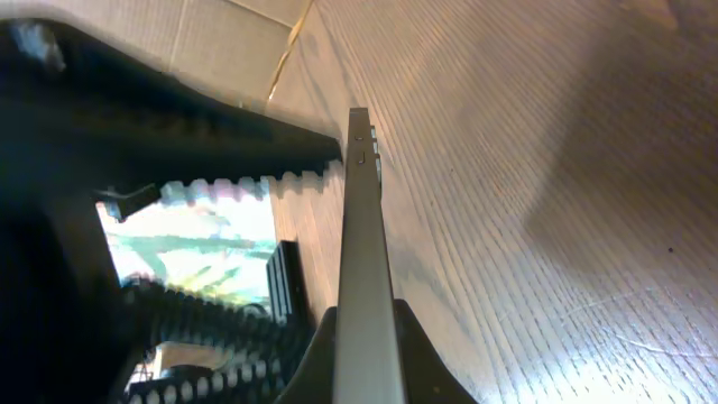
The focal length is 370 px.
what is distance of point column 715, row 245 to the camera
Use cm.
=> 14.0 cm
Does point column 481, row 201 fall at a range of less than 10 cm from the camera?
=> No
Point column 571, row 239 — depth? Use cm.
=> 18.6 cm
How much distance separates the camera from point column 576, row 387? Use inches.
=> 6.8 in
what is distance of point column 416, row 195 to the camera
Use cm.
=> 29.6 cm
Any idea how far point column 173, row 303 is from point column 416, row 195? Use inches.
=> 8.2 in
